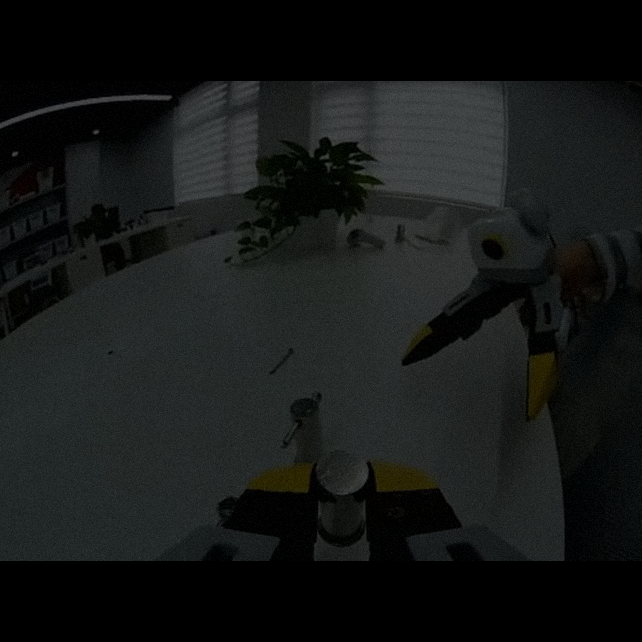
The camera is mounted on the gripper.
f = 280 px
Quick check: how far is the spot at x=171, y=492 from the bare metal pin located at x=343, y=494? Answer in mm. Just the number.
168
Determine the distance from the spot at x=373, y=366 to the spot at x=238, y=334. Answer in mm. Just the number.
195
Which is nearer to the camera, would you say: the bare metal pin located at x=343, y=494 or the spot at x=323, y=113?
bare metal pin located at x=343, y=494
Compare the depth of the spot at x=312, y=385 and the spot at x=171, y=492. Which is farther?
spot at x=312, y=385
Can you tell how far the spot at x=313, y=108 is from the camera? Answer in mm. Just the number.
2128
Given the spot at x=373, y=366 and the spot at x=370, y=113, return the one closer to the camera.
spot at x=373, y=366
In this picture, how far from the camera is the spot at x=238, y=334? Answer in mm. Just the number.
391
